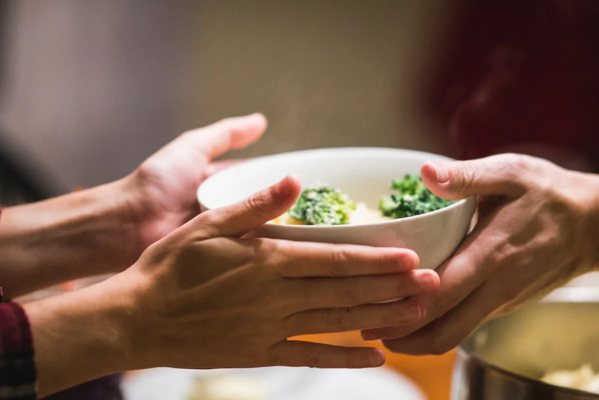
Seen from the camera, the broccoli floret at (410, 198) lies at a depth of 55.5 cm.
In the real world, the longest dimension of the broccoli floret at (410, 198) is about 4.7 cm.
